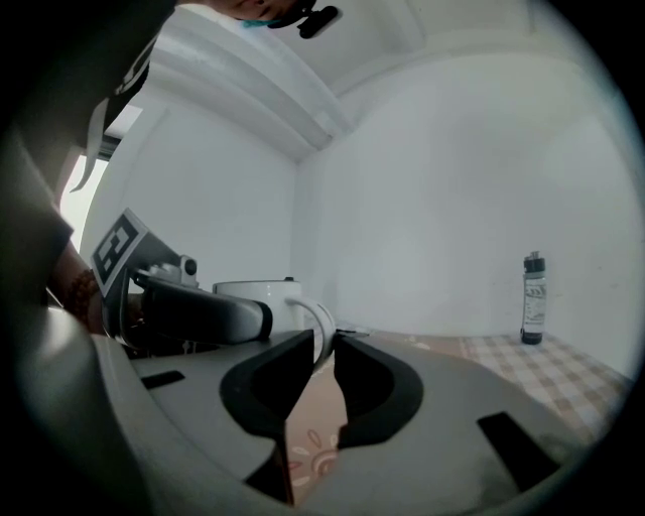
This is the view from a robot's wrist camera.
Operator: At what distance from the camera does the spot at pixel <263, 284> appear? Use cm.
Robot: 9.0 cm
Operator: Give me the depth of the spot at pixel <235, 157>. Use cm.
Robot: 73.5 cm
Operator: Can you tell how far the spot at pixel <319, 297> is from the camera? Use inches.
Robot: 30.9 in
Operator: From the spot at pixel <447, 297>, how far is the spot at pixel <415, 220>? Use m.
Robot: 0.313 m
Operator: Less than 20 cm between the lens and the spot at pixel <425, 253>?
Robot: No
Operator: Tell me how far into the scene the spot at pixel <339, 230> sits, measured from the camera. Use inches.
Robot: 30.1 in
